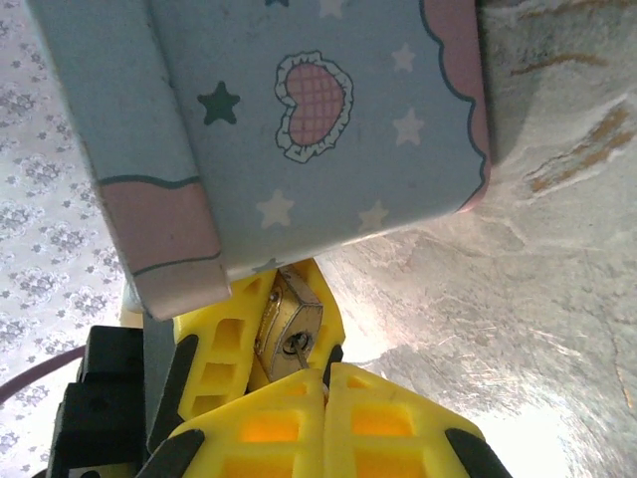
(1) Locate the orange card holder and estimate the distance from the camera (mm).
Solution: not in the image
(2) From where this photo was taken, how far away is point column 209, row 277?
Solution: about 66 millimeters
